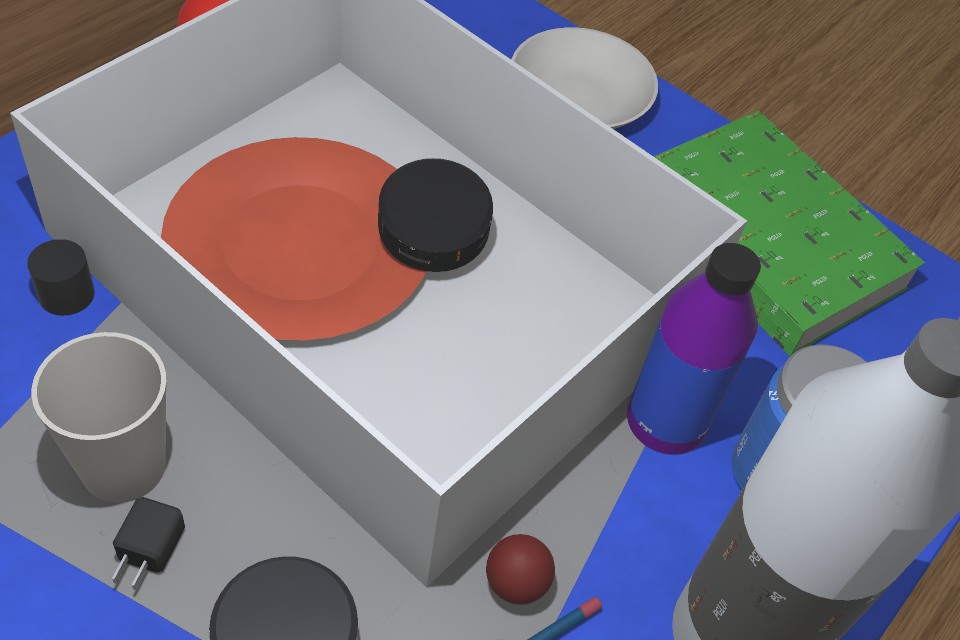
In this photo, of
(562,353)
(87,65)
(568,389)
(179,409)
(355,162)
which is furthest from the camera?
(87,65)

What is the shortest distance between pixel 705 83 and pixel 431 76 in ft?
5.405

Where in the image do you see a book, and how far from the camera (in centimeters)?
(796, 231), 88.8 centimeters

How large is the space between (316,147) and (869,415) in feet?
1.791

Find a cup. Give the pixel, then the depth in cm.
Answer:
(106, 402), 72.8 cm

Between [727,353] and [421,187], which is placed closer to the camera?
[727,353]

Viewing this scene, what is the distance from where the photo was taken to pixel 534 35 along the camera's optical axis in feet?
3.301

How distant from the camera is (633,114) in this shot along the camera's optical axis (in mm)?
975

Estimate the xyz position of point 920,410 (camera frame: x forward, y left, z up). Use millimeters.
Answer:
(481, -187, -38)

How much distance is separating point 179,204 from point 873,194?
5.790 feet

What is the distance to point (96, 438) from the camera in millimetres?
644

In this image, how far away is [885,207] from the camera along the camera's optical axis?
7.452 ft

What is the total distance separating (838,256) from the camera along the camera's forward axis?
0.876 metres

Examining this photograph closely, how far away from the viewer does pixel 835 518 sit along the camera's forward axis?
1.692 ft

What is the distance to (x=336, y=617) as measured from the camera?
0.659 metres

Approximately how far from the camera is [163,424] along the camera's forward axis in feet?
2.273

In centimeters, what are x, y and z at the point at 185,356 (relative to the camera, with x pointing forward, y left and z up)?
(78.8, 20.5, -2.5)

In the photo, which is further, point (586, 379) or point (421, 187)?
point (421, 187)

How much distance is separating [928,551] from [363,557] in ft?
1.245
